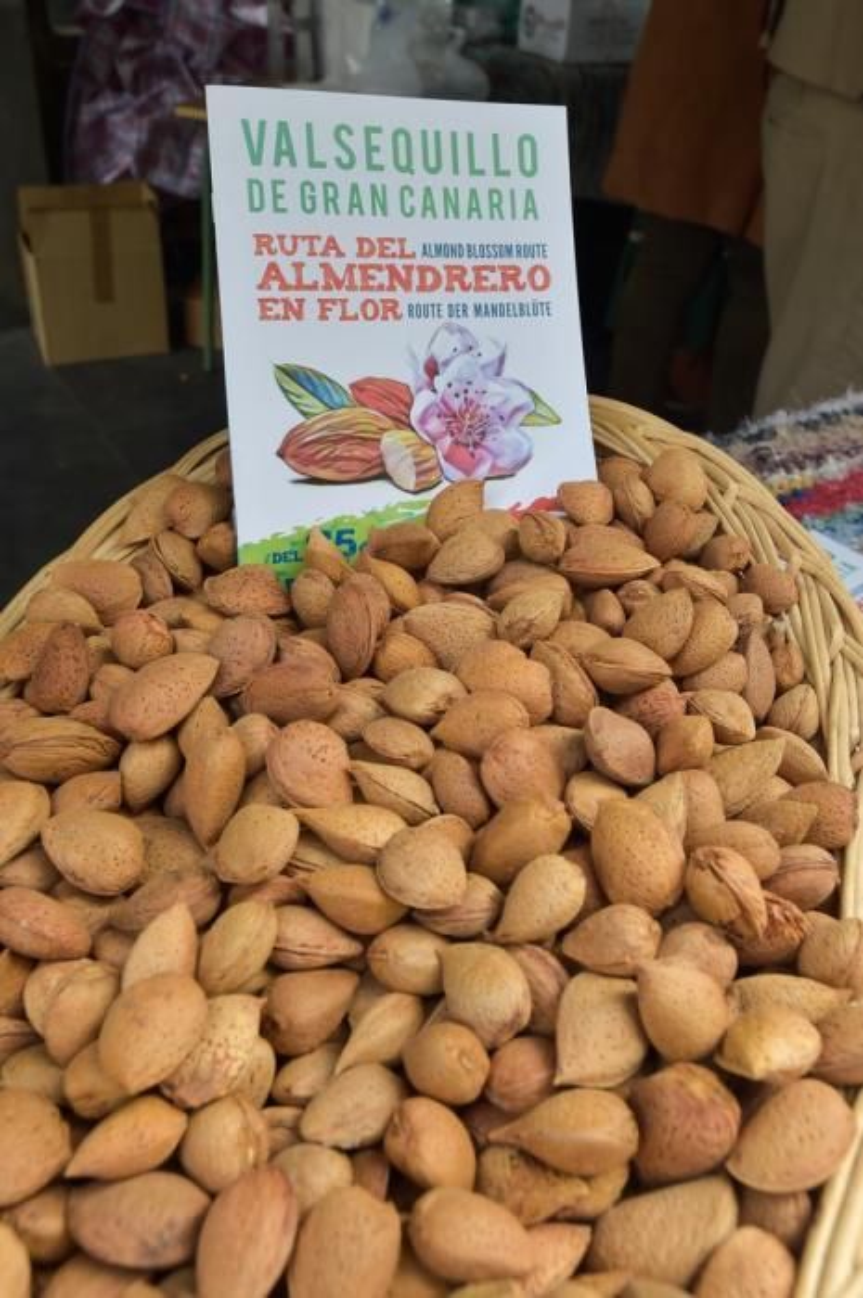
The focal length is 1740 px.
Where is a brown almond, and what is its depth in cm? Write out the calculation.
Pixel: (576, 1132)
Opposite edges: (492, 1132), (637, 1132)
Apparent size = 637 - 492 = 145 px
Actual size ~ 3.9 cm
Depth = focal length * actual size / apparent size = 1740 * 3.9 / 145 = 46.8 cm
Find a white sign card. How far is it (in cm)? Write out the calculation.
Pixel: (392, 308)
Opposite edges: (388, 101), (392, 520)
Apparent size = sqrt((392 - 388)**2 + (520 - 101)**2) = 419 px
Actual size ~ 15.8 cm
Depth = focal length * actual size / apparent size = 1740 * 15.8 / 419 = 65.6 cm
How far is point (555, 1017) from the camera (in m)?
0.493
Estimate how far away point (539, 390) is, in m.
0.685
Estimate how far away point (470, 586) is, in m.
0.636
